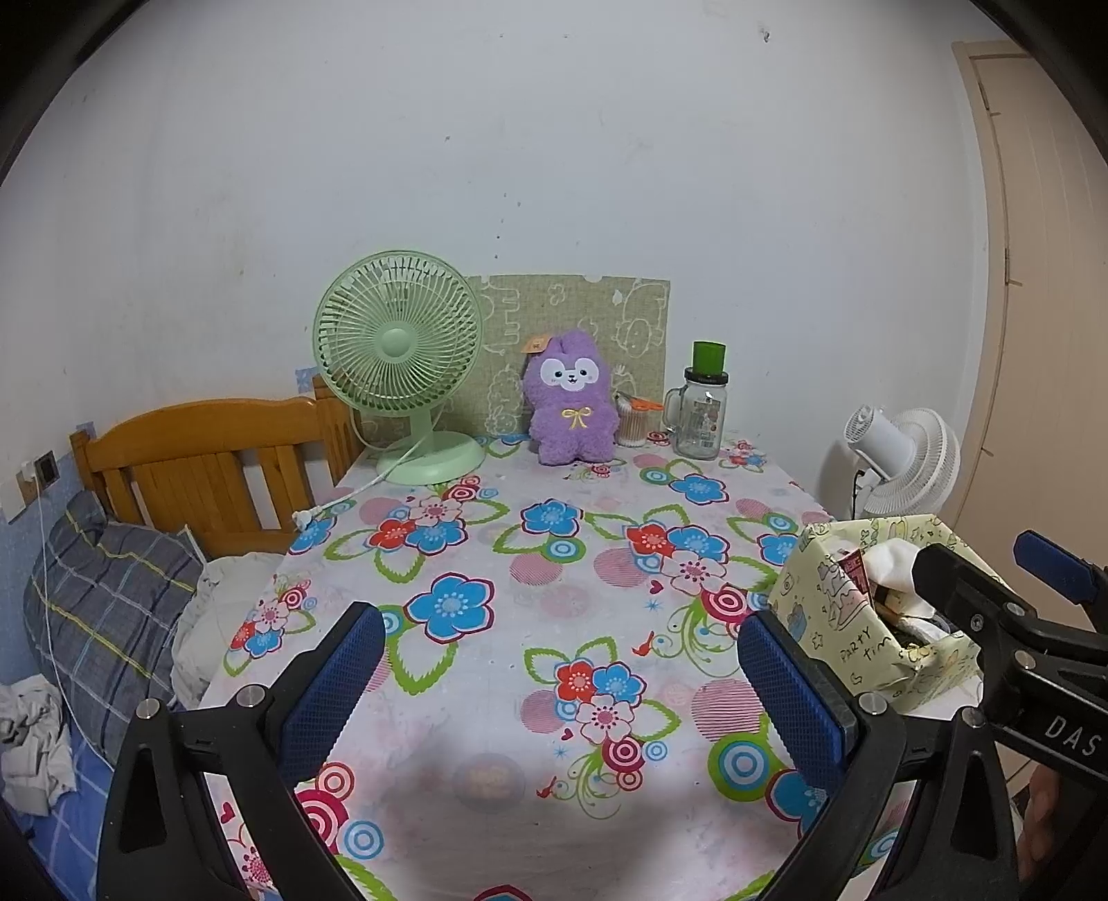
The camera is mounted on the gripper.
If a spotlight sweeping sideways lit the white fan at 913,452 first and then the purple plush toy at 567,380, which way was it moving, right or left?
left
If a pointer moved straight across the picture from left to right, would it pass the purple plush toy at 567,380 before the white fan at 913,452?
yes
